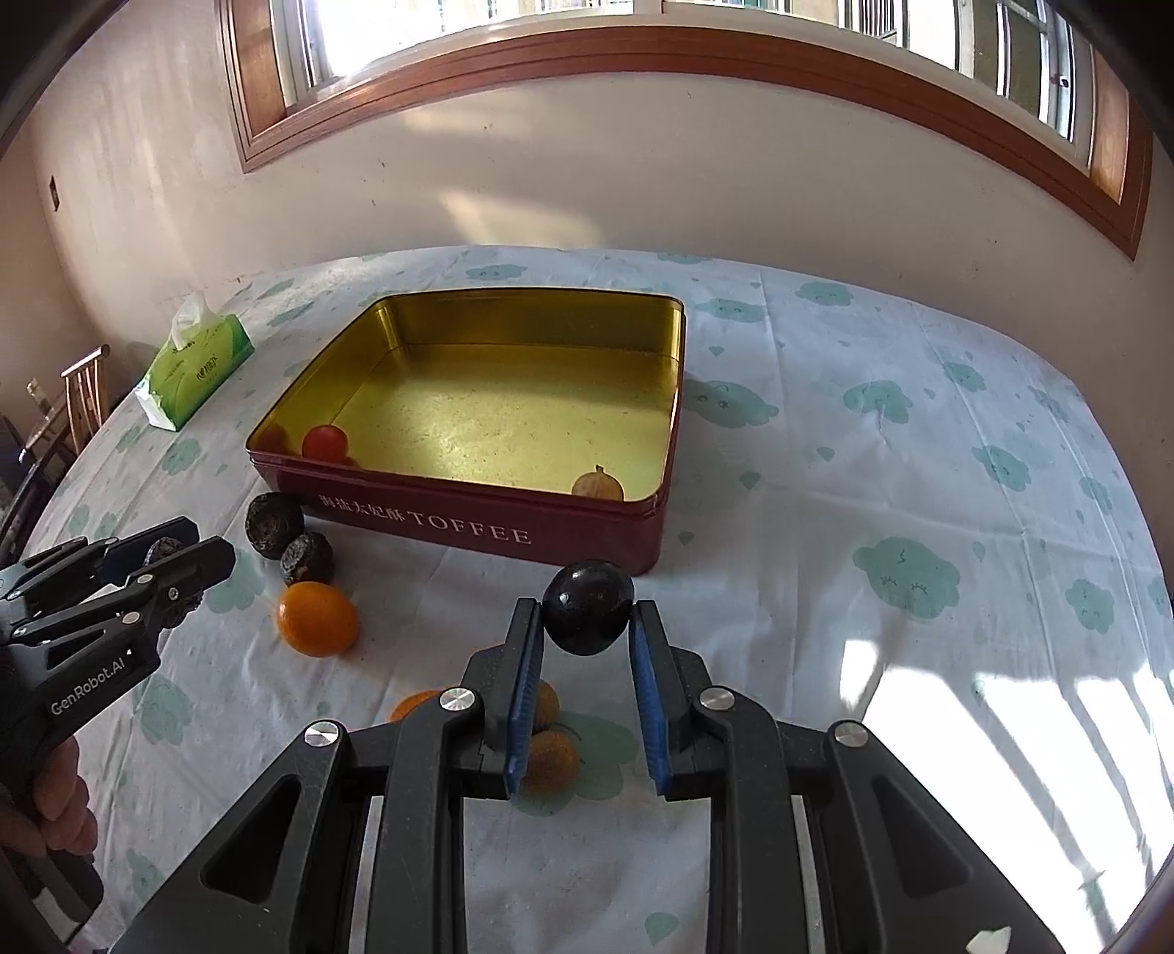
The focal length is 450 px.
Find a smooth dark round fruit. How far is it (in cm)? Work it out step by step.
Location: (588, 597)
Edges: (574, 654), (597, 561)
Size in pixels = √((597 − 574)² + (654 − 561)²) = 96 px
Actual size ≈ 2.6 cm
Distance from the camera = focal length × actual size / size in pixels = 450 × 2.6 / 96 = 12.2 cm
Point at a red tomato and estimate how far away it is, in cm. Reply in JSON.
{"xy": [323, 442], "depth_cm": 24.0}
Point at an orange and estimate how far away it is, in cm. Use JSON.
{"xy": [315, 617], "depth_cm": 16.5}
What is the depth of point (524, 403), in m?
0.284
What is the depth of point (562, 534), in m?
0.187
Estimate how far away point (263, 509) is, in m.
0.207
